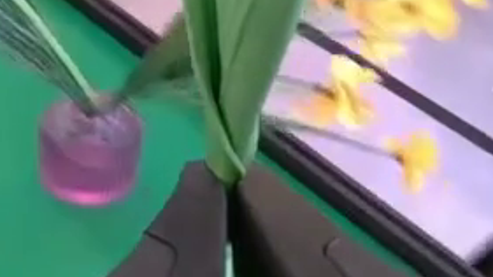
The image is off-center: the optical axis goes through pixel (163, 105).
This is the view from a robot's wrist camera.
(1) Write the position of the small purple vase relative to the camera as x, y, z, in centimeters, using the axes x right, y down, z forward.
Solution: (-4.7, 3.1, 36.7)
